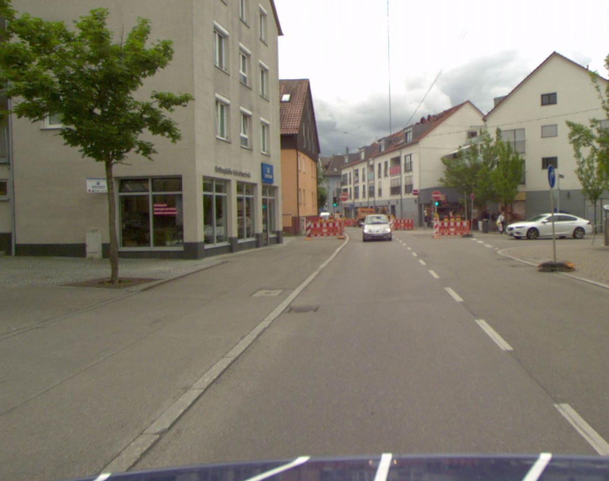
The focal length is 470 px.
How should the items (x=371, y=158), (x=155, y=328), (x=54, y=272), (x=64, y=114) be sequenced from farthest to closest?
(x=371, y=158)
(x=54, y=272)
(x=64, y=114)
(x=155, y=328)

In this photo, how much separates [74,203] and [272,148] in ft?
30.4

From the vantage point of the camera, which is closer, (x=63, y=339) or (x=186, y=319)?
(x=63, y=339)

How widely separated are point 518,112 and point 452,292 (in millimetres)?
35058

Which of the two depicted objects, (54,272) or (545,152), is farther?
(545,152)

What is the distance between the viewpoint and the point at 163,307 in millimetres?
9507

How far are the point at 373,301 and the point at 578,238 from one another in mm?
20217

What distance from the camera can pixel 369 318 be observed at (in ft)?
25.1

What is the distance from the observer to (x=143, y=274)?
46.7ft

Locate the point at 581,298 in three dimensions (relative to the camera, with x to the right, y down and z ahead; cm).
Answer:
(573, 121, 884)

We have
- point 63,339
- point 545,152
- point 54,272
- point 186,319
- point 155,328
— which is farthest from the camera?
point 545,152

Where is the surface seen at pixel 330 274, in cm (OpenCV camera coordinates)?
(89, 95, 1359)

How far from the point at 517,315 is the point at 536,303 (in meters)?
1.26

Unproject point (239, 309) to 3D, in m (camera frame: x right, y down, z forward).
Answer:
(-1.06, 1.25, 9.03)

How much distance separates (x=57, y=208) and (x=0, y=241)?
2.59 metres

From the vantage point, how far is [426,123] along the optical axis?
62.6 meters

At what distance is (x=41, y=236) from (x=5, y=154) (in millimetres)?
4697

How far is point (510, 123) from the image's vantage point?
39.5 meters

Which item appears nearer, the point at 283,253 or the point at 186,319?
the point at 186,319

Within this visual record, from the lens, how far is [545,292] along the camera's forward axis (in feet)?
32.3

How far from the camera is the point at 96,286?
1197 cm

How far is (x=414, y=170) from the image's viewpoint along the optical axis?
57.7 metres

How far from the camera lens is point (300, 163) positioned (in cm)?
3851
